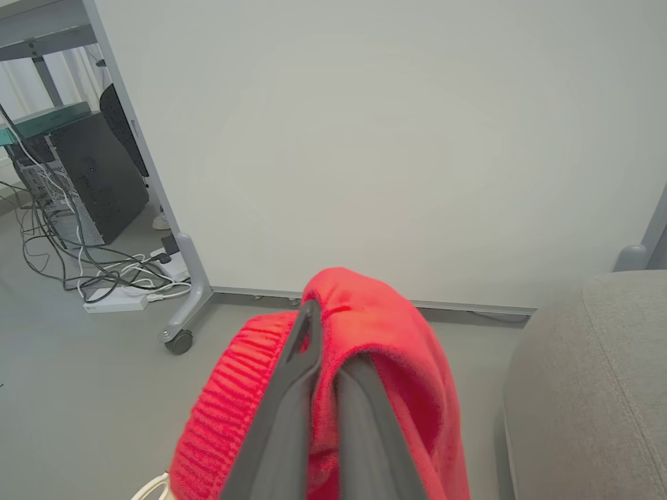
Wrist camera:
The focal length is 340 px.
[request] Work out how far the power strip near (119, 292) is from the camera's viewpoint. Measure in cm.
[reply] 105.3
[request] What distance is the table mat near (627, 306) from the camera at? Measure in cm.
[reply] no table mat in view
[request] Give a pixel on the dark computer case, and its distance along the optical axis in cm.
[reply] (98, 173), 141.6 centimetres
